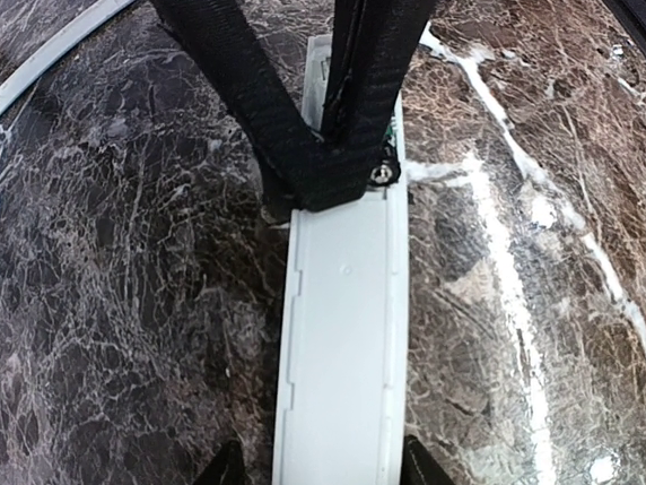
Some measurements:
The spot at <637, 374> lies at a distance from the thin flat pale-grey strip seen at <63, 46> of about 30.9cm.
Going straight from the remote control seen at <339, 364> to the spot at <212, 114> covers 10.5cm.
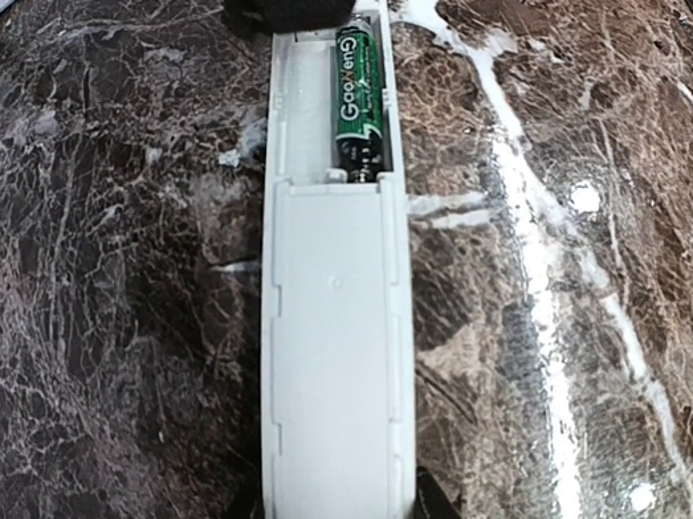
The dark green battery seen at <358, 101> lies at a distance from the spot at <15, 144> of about 12.6cm.
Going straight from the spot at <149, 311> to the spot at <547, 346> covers 10.2cm.
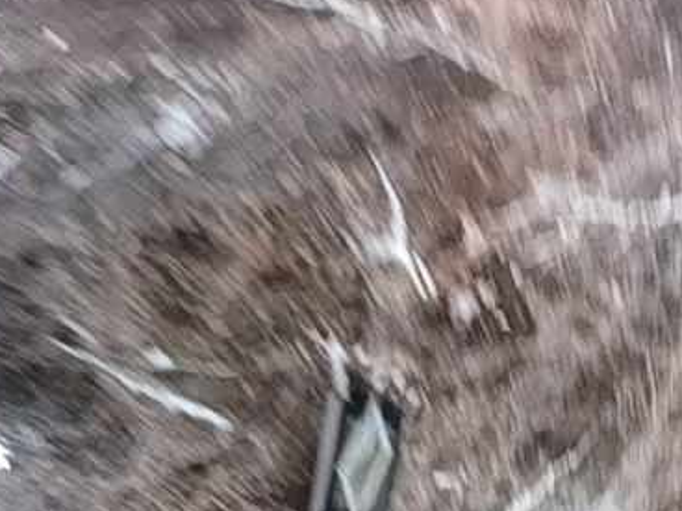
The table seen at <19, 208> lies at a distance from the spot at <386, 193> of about 17.5cm.
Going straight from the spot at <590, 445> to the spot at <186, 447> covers 20.1cm.
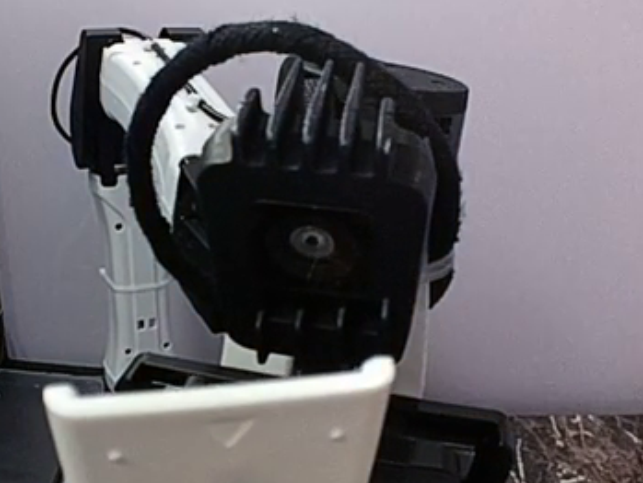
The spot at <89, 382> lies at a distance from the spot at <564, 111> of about 68.7cm.
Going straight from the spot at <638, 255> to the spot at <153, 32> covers 68.1cm.
